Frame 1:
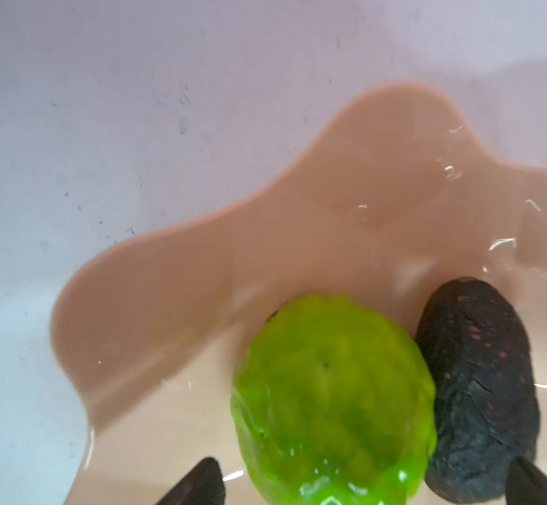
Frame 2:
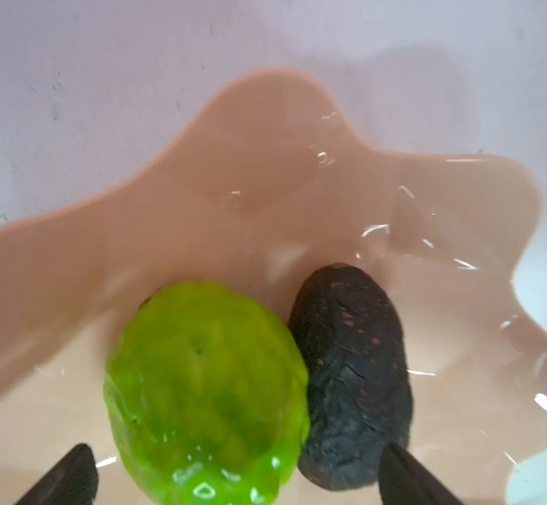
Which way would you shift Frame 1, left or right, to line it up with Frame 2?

Left.

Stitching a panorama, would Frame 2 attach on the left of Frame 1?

No.

